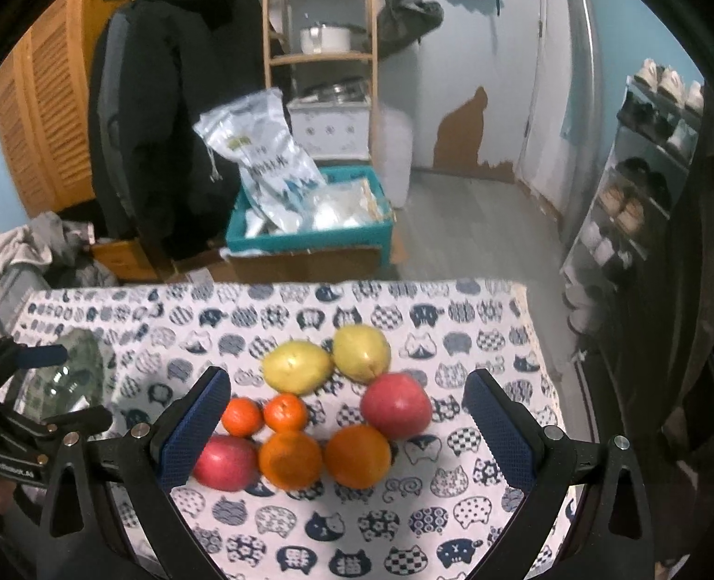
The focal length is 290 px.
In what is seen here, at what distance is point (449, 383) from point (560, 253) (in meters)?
1.17

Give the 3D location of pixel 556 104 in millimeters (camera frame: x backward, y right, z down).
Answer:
(-1028, 1109, -1017)

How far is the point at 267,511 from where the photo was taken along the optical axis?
218 millimetres

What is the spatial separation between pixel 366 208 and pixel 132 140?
0.56 meters

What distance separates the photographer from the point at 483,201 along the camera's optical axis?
136.0 cm

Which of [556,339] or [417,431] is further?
[556,339]

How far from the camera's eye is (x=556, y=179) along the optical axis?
1.24m

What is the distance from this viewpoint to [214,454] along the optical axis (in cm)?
20.7

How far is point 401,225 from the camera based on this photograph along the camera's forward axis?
1.18 meters

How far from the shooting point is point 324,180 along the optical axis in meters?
0.69

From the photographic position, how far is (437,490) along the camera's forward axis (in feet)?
0.78

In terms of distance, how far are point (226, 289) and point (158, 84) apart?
0.52 m

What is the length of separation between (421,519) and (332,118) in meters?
0.82

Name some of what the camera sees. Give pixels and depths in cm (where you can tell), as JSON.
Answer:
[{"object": "shoe rack", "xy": [650, 177]}, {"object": "wooden shelf", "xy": [322, 57], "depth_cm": 55.9}]

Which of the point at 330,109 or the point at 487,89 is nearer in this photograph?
the point at 330,109

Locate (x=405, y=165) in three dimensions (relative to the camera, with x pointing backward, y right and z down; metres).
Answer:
(-1.094, 0.205, -0.517)

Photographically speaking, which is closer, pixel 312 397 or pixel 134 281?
pixel 312 397

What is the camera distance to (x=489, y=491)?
22.6 cm
